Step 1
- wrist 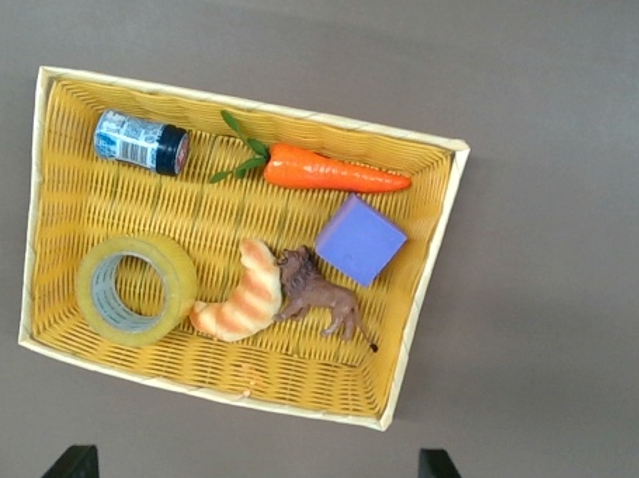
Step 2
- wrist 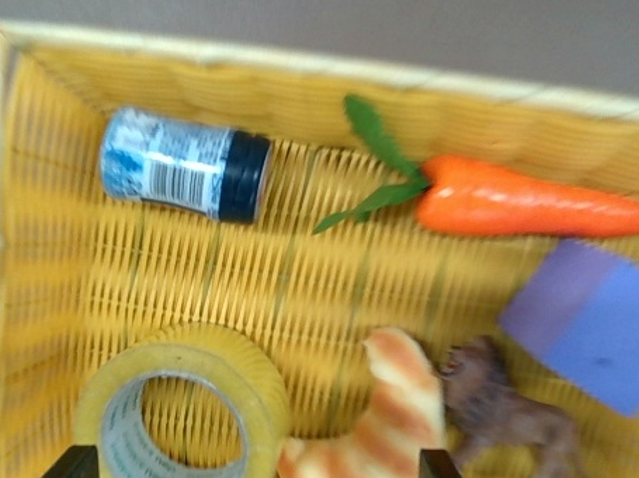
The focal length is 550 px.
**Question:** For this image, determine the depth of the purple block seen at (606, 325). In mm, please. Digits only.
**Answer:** 261

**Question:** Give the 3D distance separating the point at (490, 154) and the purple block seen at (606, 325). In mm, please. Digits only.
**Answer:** 103

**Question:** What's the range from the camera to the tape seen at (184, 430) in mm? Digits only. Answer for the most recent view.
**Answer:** 335

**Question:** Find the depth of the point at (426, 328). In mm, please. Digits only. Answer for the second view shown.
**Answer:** 322

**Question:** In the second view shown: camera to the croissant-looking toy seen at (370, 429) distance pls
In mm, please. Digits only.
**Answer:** 306

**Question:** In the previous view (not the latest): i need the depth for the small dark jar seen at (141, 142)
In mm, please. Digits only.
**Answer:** 505

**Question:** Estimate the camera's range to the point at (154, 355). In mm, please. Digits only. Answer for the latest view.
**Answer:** 272

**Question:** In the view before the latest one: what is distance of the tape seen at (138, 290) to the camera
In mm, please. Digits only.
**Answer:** 587

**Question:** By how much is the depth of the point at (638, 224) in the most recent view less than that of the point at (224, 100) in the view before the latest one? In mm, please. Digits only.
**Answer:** 178

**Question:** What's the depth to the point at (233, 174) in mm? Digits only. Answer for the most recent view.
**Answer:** 260

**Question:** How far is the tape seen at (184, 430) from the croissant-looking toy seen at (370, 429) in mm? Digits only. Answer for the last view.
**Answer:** 118

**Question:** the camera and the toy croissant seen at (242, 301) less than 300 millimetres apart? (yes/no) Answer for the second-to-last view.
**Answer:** No

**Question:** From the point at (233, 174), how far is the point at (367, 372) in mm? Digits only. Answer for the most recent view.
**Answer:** 146

